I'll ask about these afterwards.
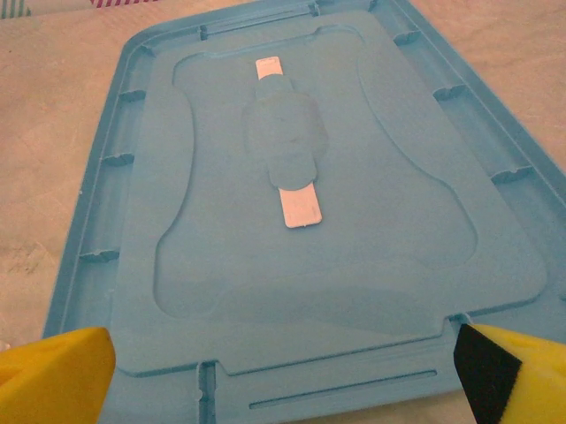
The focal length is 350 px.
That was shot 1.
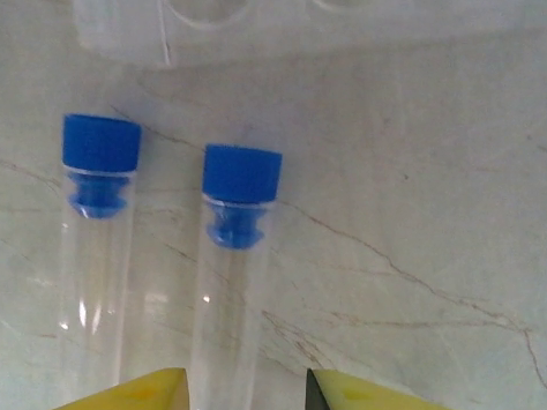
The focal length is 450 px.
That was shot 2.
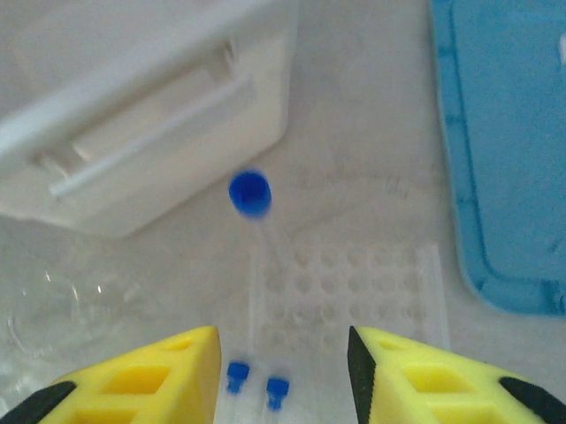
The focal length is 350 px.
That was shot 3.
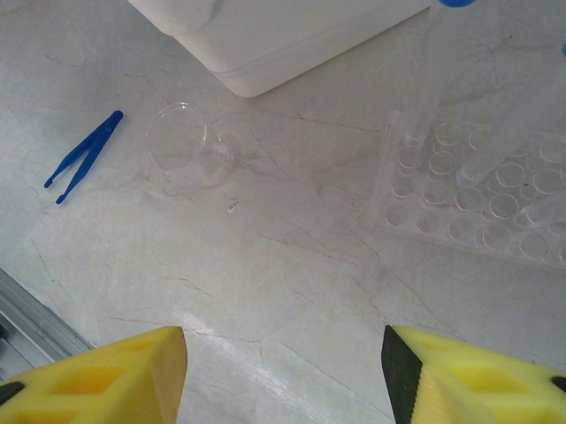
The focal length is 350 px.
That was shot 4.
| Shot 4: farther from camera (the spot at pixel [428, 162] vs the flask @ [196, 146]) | the flask @ [196, 146] |
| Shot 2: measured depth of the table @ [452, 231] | 4.0 inches |
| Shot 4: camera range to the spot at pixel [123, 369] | 2.7 inches |
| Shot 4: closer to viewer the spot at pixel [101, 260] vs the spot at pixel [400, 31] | the spot at pixel [400, 31] |
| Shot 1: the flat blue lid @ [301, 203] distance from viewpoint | 7.3 inches |
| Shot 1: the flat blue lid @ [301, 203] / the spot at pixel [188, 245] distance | 2.5 inches |
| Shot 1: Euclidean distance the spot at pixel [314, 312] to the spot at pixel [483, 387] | 3.0 inches |
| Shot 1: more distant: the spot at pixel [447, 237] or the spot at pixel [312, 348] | the spot at pixel [447, 237] |
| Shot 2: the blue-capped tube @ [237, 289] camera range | 4.2 inches |
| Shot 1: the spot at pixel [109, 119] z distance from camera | 9.9 inches |
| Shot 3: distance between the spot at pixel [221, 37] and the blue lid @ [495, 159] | 9.9 inches |
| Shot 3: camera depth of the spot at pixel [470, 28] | 12.9 inches |
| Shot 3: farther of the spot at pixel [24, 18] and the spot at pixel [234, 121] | the spot at pixel [24, 18] |
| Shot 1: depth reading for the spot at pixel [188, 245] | 7.1 inches |
